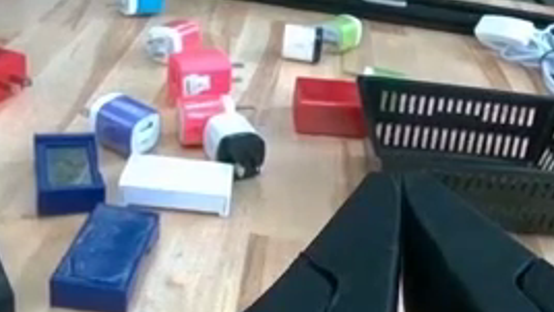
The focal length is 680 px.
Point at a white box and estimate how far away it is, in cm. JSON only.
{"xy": [166, 182], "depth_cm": 38.0}
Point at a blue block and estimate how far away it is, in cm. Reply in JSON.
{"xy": [91, 284], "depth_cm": 30.0}
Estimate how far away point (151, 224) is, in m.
0.34
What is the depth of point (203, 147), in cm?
45.2
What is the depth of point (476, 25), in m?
0.77
